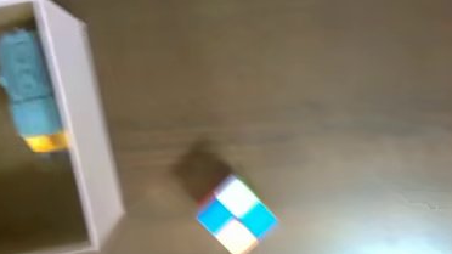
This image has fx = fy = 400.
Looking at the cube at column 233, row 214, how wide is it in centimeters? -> 5.9
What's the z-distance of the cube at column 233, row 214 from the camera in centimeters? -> 33.7
